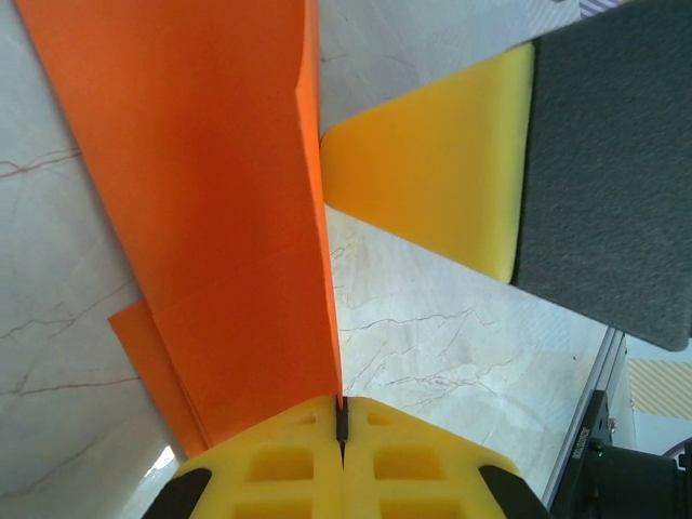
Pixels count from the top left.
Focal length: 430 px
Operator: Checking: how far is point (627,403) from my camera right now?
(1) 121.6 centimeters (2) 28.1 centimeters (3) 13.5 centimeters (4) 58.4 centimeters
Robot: 4
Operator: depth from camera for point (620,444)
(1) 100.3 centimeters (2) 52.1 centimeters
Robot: 2
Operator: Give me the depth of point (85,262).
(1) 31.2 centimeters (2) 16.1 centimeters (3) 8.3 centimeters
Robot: 3
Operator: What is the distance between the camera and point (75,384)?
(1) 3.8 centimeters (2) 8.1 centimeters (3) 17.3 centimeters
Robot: 2
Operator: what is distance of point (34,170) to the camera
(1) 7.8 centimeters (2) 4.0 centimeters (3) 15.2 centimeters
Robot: 1
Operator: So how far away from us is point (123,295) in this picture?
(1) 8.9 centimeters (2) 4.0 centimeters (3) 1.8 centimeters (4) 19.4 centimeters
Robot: 1
